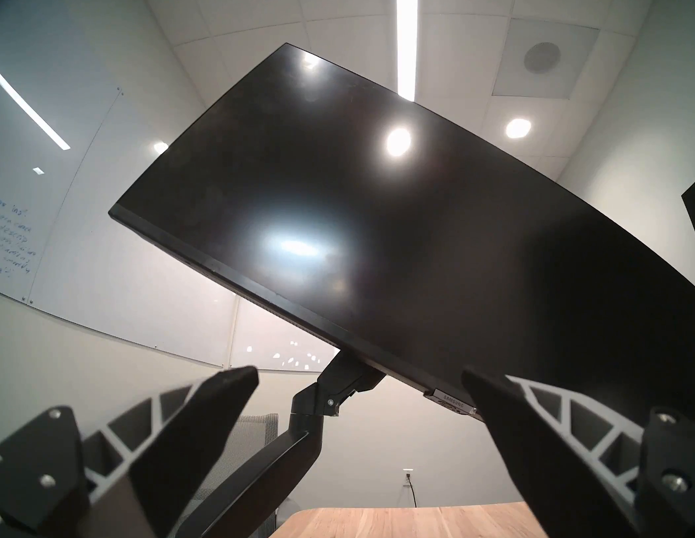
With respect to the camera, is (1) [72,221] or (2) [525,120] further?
(2) [525,120]

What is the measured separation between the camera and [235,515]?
27.7cm

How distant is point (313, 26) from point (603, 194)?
2289mm

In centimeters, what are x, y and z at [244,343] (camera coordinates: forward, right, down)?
(275.0, -89.9, 64.0)

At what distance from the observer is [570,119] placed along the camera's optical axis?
2258mm

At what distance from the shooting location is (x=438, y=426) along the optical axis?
2.33 m

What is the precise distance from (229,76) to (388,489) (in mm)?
3264

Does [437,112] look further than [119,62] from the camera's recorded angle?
Yes

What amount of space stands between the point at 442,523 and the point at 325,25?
2.44 meters

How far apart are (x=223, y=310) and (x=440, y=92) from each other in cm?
237.8

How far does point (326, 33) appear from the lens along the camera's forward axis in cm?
192.8

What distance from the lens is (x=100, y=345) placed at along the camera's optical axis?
150.4 centimetres

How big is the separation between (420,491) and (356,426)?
26.51 inches

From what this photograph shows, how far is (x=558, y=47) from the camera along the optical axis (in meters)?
1.76

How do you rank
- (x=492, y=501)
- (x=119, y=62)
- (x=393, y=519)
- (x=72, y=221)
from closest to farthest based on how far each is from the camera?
(x=393, y=519), (x=72, y=221), (x=119, y=62), (x=492, y=501)

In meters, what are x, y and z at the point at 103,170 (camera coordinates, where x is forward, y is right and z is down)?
(1.570, -1.291, -0.527)

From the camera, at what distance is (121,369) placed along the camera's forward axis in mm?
1620

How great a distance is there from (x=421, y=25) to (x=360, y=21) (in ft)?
1.22

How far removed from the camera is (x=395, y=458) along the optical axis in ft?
7.45

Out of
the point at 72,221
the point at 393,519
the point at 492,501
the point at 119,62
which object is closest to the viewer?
the point at 393,519

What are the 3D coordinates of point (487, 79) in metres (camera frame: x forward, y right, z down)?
(2.085, 0.956, -1.321)

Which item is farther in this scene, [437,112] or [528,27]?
[437,112]

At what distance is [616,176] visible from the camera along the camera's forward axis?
1928mm
